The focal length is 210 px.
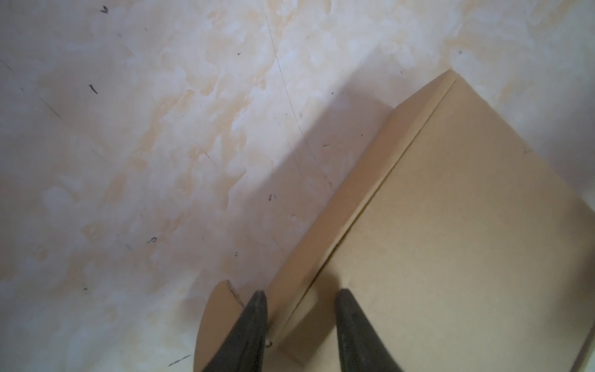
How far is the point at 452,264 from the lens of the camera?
0.101 meters

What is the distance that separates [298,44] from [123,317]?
0.201 meters

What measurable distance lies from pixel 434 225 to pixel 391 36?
0.133m

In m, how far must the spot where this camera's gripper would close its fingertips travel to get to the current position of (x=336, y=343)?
0.023

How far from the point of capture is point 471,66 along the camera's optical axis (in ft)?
0.535

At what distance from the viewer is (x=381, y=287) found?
0.097 m

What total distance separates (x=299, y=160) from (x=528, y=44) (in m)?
0.208

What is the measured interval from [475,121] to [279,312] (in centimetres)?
12.6

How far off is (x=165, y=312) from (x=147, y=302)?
0.013 metres

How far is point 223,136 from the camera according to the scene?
5.48 inches

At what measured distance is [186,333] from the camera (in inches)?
5.26

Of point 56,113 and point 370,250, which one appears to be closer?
point 370,250

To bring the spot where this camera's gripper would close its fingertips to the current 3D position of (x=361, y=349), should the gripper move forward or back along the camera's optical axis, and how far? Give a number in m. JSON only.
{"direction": "back", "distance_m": 0.031}

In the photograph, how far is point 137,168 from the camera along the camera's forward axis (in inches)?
5.21

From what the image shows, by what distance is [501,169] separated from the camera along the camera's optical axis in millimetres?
105

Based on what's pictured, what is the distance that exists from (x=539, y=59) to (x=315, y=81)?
188mm

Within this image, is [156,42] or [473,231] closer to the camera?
[473,231]

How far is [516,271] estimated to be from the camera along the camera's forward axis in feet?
0.345

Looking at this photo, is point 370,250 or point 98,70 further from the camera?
point 98,70

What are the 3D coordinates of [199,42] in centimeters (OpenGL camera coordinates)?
(-6.8, 8.7, -13.9)

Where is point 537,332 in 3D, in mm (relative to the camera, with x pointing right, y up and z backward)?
(120, -71, -107)

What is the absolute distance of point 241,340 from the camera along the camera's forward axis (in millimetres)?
66

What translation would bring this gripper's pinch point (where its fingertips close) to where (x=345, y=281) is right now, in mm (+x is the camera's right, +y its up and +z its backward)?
(21, 10, -1)

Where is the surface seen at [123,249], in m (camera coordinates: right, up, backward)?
(-0.111, -0.038, -0.130)

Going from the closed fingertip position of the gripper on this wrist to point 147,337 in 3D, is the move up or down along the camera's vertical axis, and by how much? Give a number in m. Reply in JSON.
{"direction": "down", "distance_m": 0.039}
